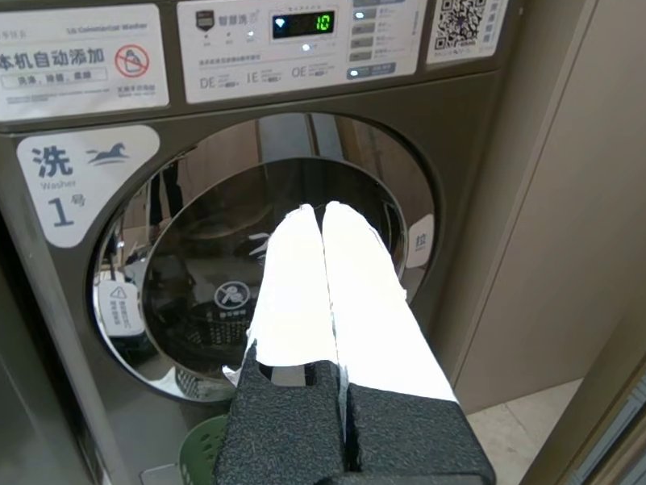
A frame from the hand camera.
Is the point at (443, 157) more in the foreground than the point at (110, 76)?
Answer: No
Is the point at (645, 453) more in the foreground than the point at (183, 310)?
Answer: Yes
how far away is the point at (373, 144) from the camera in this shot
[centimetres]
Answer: 69.5
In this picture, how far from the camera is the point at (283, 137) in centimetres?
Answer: 63.2
